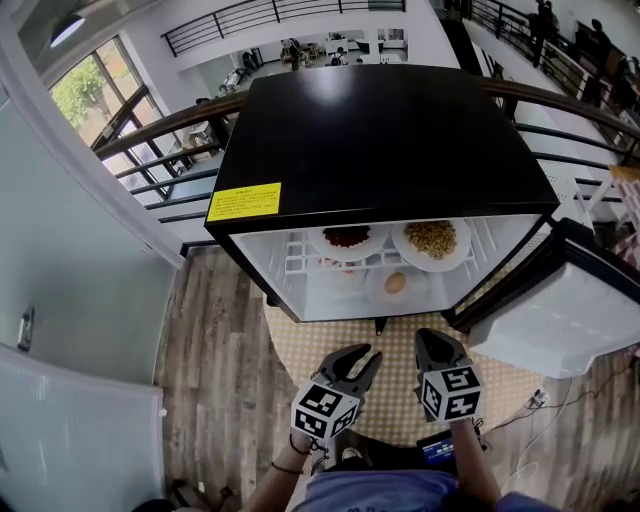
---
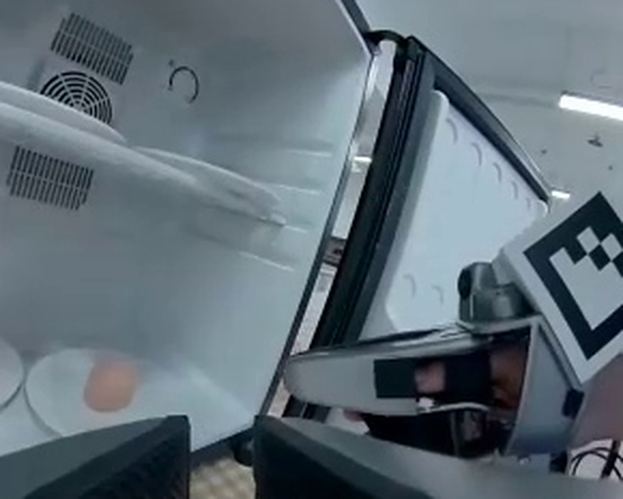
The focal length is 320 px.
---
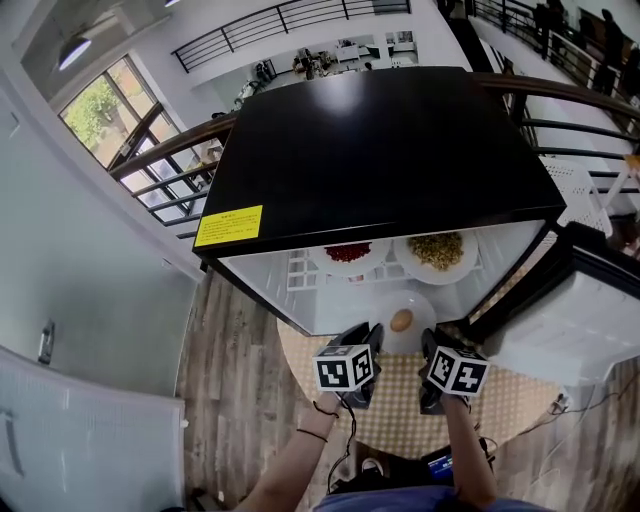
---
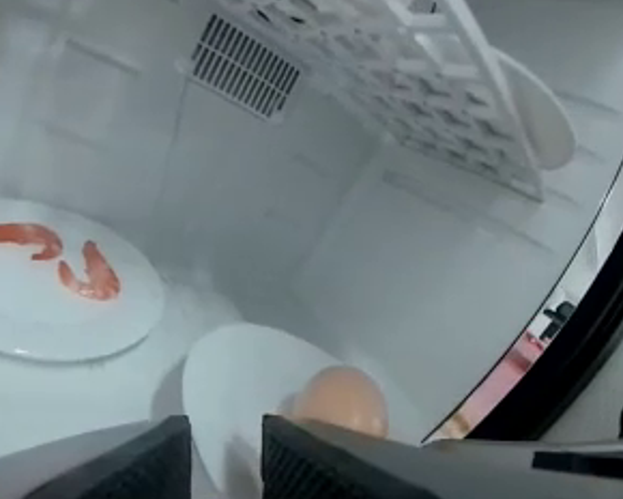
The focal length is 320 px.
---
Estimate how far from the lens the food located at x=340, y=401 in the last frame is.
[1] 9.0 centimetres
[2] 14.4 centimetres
2
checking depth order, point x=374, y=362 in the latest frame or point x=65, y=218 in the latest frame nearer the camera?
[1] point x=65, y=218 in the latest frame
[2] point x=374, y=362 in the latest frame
1
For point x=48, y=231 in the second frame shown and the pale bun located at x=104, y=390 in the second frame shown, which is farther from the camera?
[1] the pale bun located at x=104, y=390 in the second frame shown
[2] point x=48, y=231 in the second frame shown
2
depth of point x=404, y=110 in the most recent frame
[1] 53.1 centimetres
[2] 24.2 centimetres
2
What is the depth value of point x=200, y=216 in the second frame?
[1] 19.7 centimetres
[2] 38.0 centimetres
2
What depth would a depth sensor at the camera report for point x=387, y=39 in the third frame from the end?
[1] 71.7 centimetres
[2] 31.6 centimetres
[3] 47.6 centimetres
2
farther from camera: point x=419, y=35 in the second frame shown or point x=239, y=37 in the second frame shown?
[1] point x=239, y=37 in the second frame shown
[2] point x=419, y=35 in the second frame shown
2
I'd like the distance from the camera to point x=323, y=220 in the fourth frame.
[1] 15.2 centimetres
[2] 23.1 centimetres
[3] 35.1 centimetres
3
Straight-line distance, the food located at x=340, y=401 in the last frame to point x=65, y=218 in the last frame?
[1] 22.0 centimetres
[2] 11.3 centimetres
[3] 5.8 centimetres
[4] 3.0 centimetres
1
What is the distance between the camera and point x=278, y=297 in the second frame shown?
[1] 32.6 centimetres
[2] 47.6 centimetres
1
